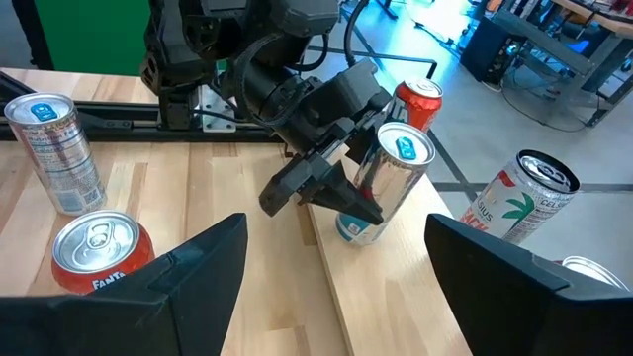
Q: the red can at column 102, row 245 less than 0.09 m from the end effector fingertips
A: No.
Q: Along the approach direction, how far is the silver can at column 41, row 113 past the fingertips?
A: Roughly 0.201 m.
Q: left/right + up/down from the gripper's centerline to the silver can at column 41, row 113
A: Left by 0.265 m, up by 0.005 m.
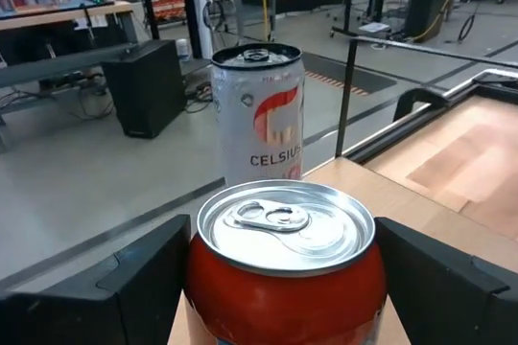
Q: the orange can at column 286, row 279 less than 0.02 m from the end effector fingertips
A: No.
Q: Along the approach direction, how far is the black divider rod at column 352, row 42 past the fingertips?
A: Roughly 0.230 m.
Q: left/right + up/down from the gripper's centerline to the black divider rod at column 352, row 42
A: Right by 0.084 m, up by 0.074 m.
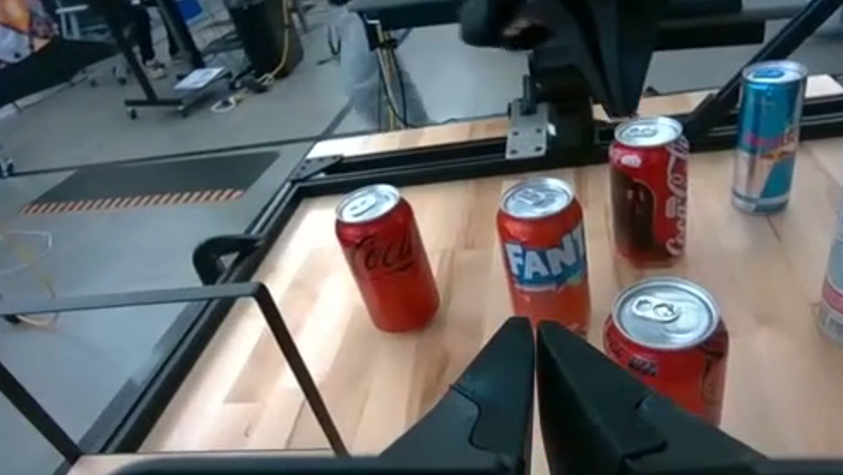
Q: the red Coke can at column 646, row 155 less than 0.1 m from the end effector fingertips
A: No.
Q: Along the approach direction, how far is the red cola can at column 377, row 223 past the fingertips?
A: Roughly 0.315 m.
